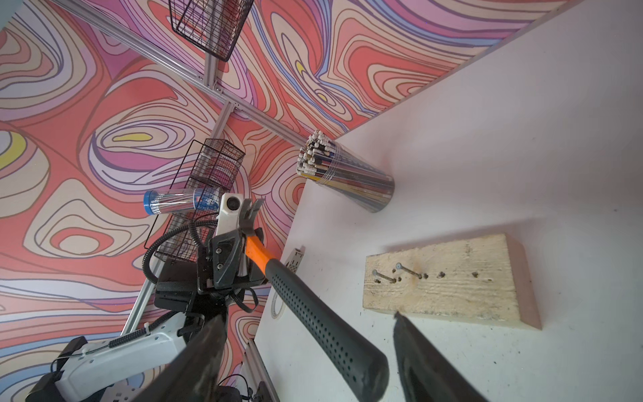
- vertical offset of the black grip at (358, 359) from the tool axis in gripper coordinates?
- Down by 3.1 centimetres.
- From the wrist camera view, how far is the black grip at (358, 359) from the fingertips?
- 4.0 centimetres.
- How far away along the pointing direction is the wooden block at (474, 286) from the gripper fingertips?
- 11.8 centimetres.
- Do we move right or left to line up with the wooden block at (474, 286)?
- Right.
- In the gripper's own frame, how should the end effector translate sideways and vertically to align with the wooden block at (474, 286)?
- Right by 17.6 centimetres / down by 9.9 centimetres.
